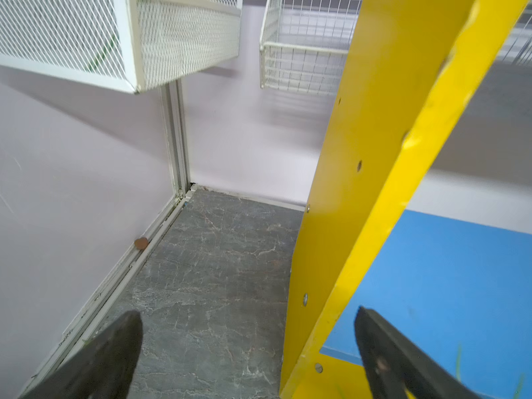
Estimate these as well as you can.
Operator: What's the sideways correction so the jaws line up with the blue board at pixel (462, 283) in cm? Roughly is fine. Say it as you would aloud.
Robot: right by twenty-two centimetres
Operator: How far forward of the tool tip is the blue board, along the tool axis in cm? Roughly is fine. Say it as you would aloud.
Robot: ten centimetres
